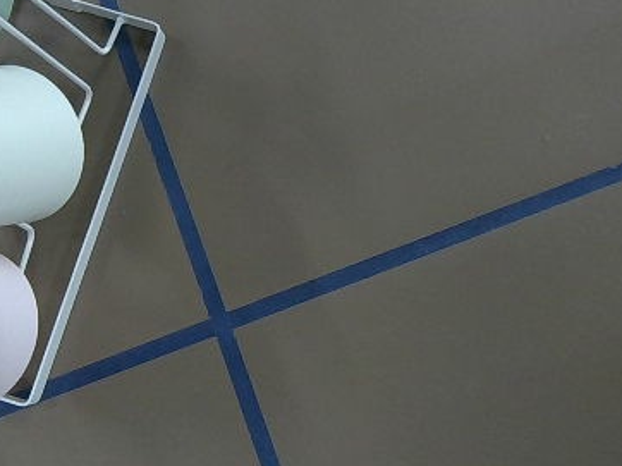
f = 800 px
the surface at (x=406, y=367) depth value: 17 inches
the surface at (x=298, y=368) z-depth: 17 inches
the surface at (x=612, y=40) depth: 18 inches
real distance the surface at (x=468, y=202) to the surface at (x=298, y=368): 5 inches
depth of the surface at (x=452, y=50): 18 inches
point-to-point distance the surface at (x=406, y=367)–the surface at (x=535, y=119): 6 inches
